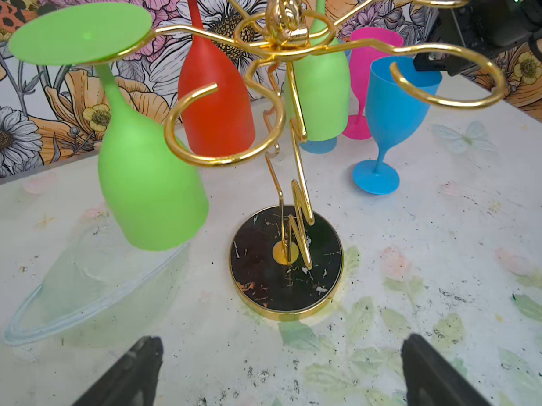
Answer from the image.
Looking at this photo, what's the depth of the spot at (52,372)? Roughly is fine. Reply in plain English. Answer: From the viewpoint of this photo, the spot at (52,372) is 36 centimeters away.
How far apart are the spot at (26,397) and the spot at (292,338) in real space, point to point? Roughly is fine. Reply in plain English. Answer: The segment joining the spot at (26,397) and the spot at (292,338) has a length of 29 centimeters.
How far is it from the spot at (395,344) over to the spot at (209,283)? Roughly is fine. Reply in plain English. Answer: A string stretched from the spot at (395,344) to the spot at (209,283) would measure 24 centimeters.
